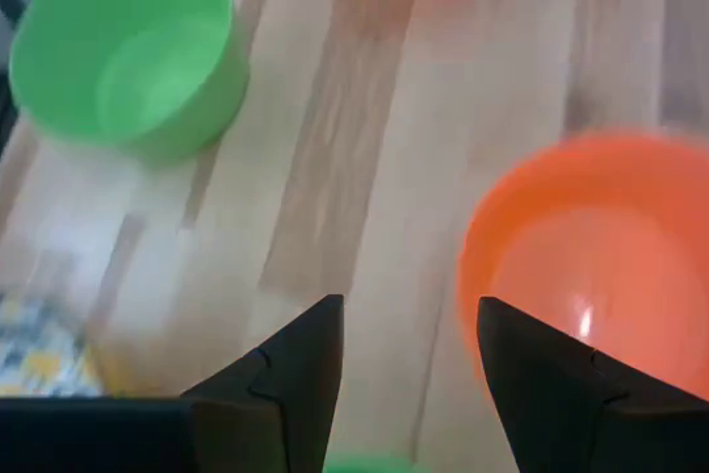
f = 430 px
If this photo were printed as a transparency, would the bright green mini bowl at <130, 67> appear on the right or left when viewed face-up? Left
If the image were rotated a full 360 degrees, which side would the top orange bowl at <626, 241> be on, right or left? Right
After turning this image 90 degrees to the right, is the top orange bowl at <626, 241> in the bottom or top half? Bottom
